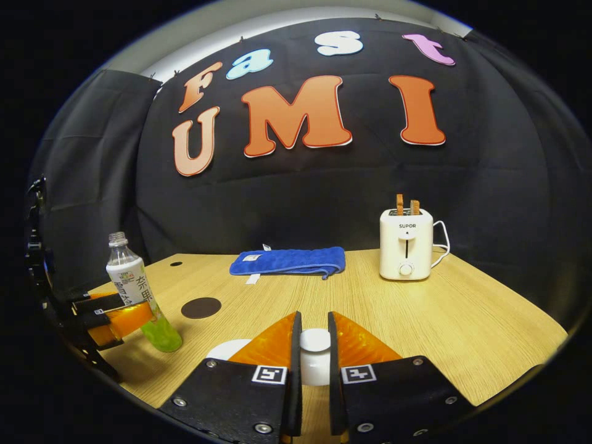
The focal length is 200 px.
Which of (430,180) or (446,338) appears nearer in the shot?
(446,338)

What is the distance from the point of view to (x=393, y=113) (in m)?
0.49

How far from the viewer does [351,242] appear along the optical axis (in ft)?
2.10

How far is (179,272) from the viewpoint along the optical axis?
60.9 centimetres

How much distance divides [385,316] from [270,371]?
281mm

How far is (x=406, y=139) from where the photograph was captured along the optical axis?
19.52 inches

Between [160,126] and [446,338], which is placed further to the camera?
[160,126]

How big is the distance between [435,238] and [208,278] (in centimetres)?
75.1

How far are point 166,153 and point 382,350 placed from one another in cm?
108.6

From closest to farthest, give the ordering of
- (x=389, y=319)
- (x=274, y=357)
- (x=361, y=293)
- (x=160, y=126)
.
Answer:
(x=274, y=357) < (x=389, y=319) < (x=361, y=293) < (x=160, y=126)

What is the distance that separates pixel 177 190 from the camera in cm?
79.1

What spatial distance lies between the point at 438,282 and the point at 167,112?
1.37m

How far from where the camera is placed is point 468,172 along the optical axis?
438mm

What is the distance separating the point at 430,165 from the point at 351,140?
10.58 inches

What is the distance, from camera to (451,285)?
0.30m

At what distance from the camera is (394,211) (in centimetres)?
50.5

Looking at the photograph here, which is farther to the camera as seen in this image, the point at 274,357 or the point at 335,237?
the point at 335,237

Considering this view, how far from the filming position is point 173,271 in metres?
0.61

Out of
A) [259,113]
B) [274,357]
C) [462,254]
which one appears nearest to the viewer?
[274,357]

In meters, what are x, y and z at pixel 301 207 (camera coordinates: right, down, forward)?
(0.017, -0.055, 0.661)

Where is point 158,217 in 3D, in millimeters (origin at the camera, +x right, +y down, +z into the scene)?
(-731, -30, 865)

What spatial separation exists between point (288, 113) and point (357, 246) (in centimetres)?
57.5

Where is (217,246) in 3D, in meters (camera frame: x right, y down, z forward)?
(-0.336, 0.115, 0.791)
